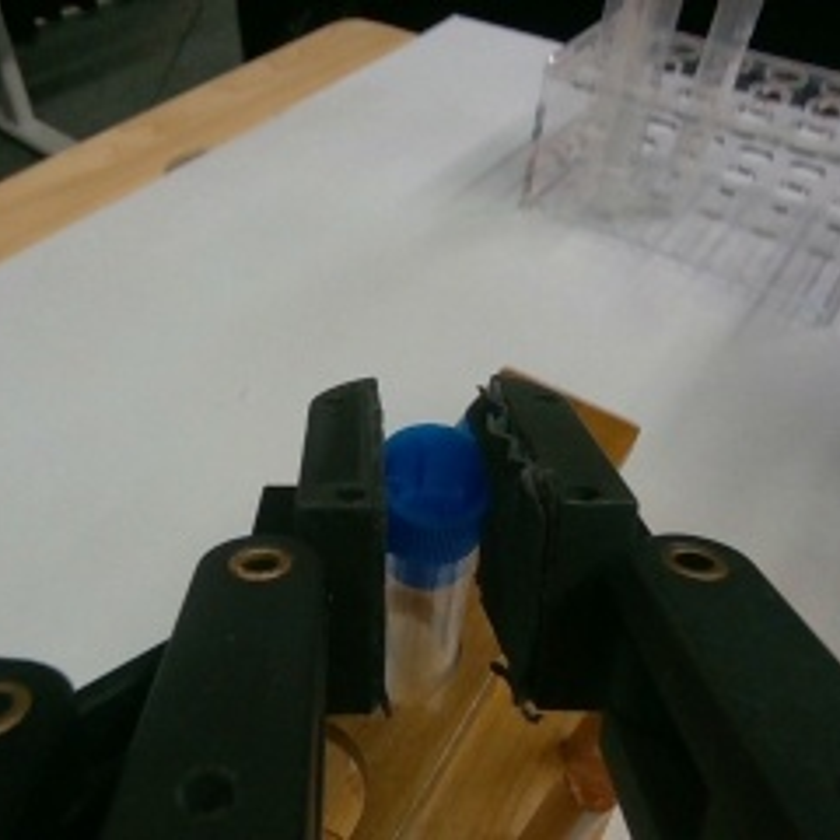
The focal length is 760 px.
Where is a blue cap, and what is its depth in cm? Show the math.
Pixel: (435, 463)
Endpoints: (437, 425), (437, 586)
Size in pixels = 586 - 425 = 161 px
Real size ~ 2.0 cm
Distance = focal length * real size / size in pixels = 760 * 2.0 / 161 = 9.4 cm
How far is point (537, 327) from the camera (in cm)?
32.5
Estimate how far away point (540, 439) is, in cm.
8.8
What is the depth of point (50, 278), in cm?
34.3
